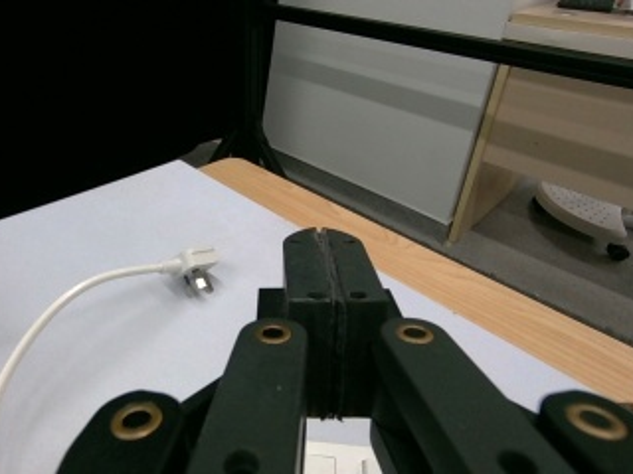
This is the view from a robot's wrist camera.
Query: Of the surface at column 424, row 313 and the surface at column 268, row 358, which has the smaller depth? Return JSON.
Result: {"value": "surface at column 268, row 358"}
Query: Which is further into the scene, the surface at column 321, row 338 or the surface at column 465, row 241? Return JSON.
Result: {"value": "surface at column 465, row 241"}
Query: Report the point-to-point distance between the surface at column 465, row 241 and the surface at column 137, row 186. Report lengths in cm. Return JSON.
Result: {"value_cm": 136.1}
